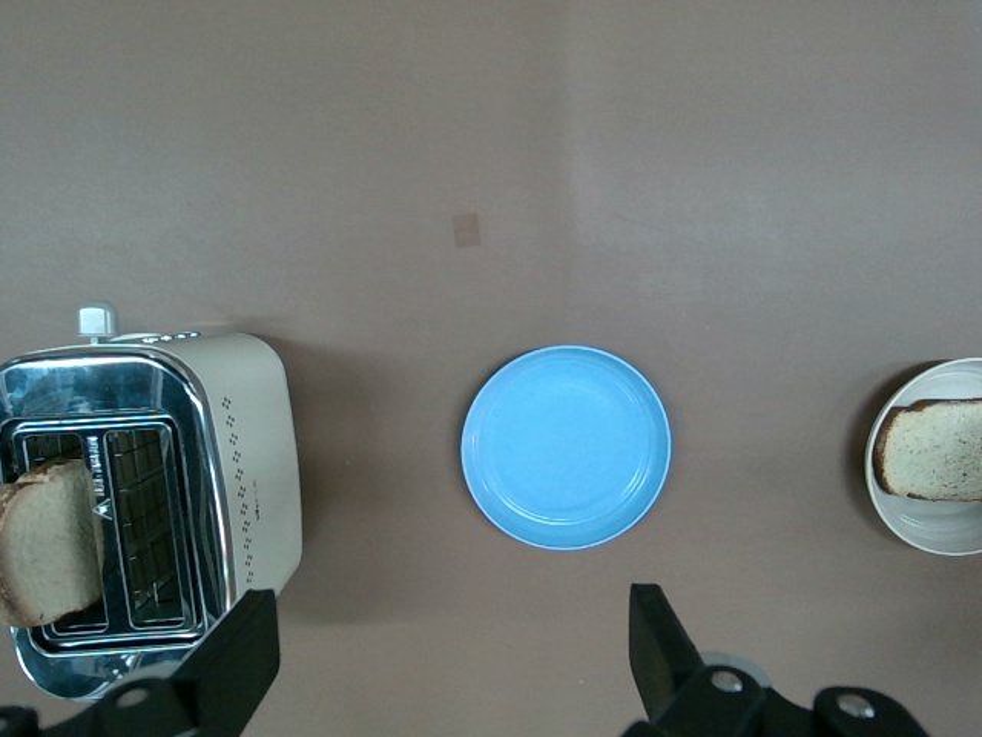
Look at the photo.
Direction to move the gripper sideways, away from the blue plate near (568, 436): left.
To reach the bread slice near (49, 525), the blue plate near (568, 436) would have to move horizontally in the image, toward the left.
Since the blue plate near (568, 436) won't move, the toaster must go to the right in the image to meet it.
the depth move for the blue plate near (568, 436) to reach the bread slice, relative to the camera, is closer
the blue plate near (568, 436) is the destination; in depth from the camera, the toaster goes farther
